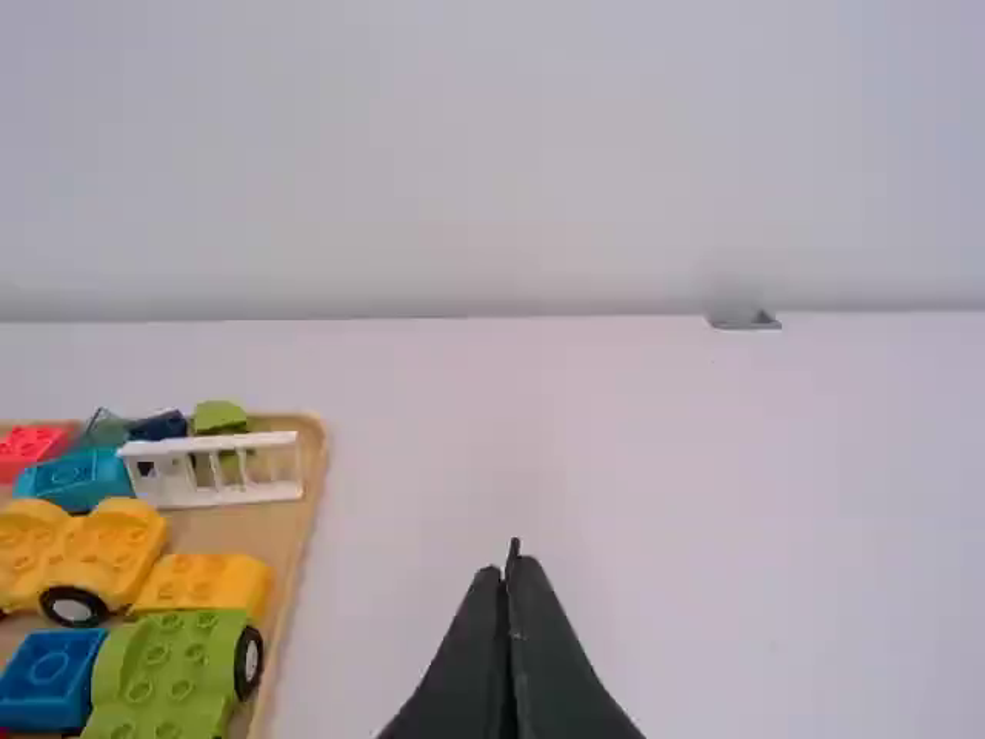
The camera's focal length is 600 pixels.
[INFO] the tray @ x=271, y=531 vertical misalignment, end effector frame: down 157 mm
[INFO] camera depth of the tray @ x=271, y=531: 341 mm
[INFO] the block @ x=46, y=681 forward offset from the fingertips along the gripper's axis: 90 mm
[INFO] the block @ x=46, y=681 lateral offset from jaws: left 184 mm
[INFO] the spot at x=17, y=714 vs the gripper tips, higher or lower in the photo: lower
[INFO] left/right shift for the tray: left 134 mm
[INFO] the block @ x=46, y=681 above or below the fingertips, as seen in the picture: below
